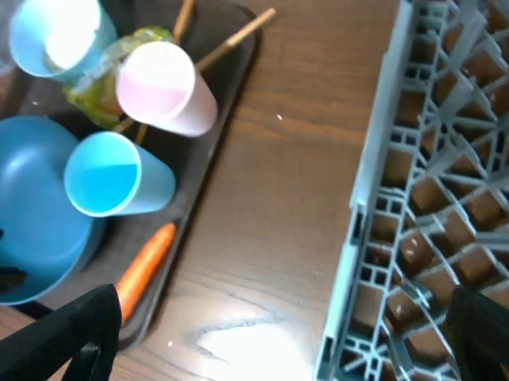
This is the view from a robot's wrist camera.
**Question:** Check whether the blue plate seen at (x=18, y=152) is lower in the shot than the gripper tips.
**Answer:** no

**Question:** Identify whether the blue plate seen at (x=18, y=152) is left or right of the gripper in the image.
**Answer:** left

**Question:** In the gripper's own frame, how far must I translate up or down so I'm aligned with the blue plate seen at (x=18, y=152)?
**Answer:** down: 2.2 inches

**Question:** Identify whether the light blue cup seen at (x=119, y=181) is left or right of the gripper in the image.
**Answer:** left

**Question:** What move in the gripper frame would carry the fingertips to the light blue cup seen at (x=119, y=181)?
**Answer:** left: 6.5 inches, down: 2.4 inches, forward: 9.3 inches

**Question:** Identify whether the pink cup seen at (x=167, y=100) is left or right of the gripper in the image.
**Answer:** left

